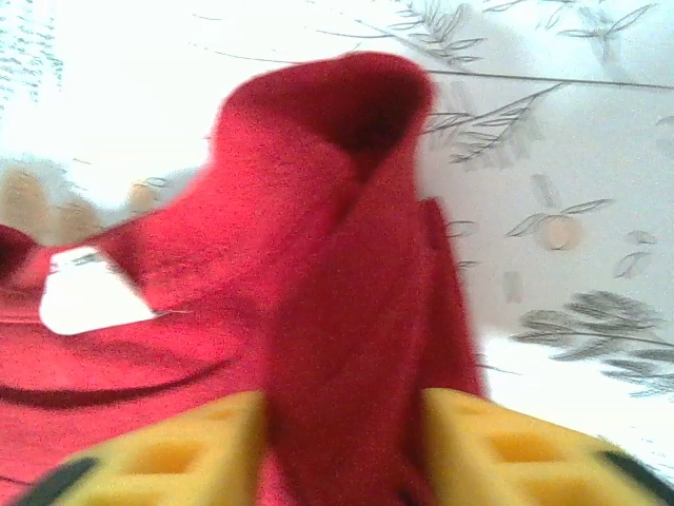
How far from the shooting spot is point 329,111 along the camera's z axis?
11.7 centimetres

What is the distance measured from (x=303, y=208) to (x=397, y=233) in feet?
0.094

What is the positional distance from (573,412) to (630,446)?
1.5 cm

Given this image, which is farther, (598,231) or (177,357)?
(177,357)

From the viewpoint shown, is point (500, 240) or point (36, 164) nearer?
point (500, 240)

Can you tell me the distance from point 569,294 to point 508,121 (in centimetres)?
4.9

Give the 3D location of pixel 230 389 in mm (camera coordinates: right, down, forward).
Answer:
(-34, 42, 125)

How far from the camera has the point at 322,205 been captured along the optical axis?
120 mm

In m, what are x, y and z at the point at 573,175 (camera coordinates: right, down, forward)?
(0.061, -0.020, 0.106)

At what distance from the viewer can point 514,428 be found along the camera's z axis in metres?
0.072

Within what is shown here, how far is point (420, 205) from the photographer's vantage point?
121mm

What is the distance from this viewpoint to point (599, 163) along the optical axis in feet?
0.340

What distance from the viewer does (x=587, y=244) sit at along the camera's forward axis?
0.106 m

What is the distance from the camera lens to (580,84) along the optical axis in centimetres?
10.4

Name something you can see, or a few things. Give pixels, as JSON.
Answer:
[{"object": "tag", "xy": [90, 300]}]

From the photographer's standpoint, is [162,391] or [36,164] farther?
[36,164]

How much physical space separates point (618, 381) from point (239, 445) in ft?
0.316

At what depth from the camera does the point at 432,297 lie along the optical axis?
0.378 ft
